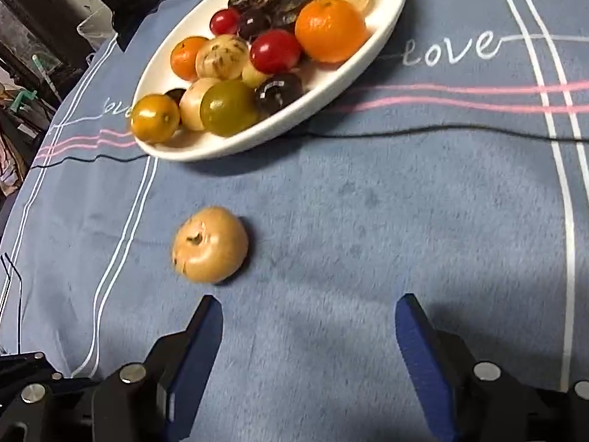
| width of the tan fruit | 1.8 inches |
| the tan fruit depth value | 7.4 inches |
